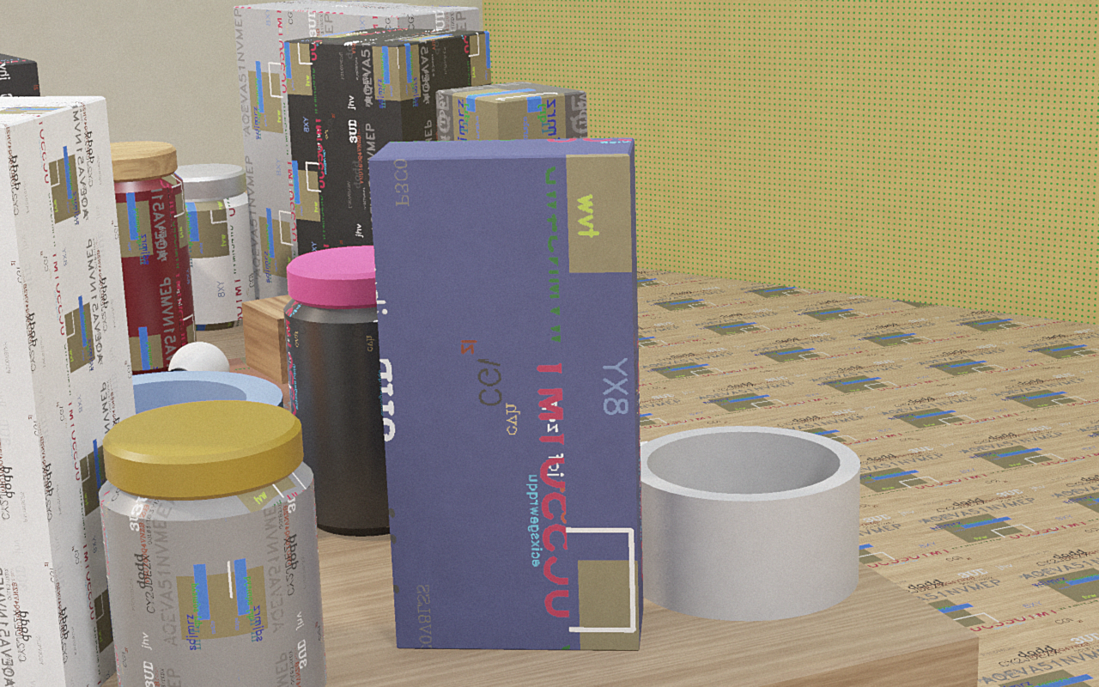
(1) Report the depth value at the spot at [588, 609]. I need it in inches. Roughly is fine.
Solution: 26
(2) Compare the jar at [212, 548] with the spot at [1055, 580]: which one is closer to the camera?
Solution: jar at [212, 548]
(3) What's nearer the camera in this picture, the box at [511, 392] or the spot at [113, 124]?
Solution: box at [511, 392]
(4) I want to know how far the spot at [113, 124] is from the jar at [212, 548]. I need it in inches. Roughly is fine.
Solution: 134
